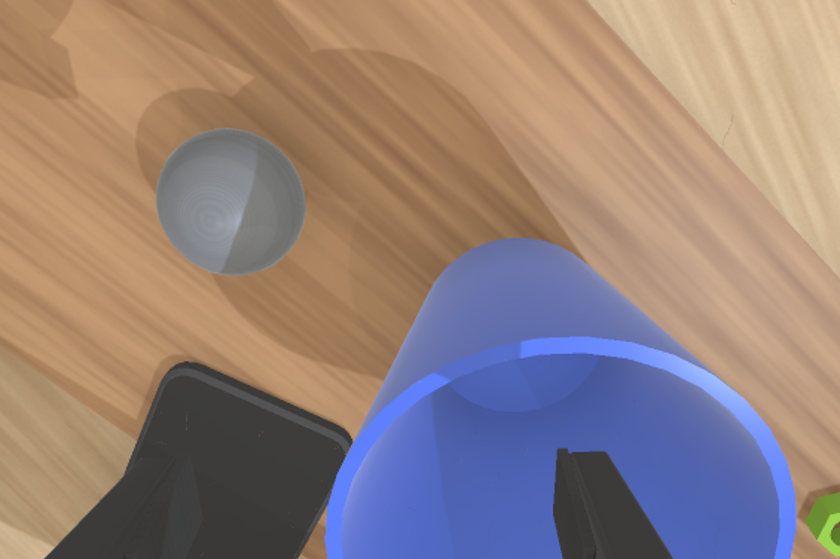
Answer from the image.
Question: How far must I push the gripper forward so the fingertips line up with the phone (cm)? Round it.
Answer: Approx. 12 cm.

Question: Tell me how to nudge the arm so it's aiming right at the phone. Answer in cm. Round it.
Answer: 6 cm to the left / 10 cm down.

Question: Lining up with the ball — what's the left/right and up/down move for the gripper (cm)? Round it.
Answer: 4 cm to the left / 2 cm up.

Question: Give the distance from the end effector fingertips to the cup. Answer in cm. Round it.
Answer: Approx. 11 cm.

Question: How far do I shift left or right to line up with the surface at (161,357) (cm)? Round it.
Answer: 8 cm to the left.

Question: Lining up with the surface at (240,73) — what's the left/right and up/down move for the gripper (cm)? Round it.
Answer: 5 cm to the left / 4 cm up.

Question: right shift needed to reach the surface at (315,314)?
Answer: No.

